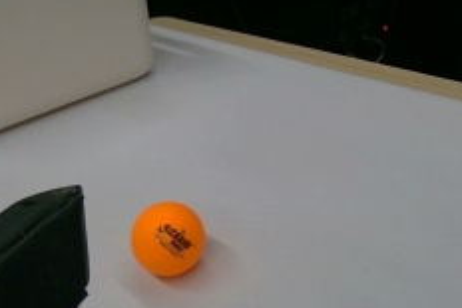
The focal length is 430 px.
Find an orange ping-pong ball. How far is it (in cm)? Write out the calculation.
Position in the image: (168, 231)
Endpoints: (168, 201), (168, 275)
Size in pixels = 275 - 201 = 74 px
Real size ≈ 3.8 cm
Distance from the camera = focal length * real size / size in pixels = 430 * 3.8 / 74 = 22.1 cm
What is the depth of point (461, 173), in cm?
28.9
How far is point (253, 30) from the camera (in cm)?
147.4
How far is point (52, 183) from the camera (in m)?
0.318
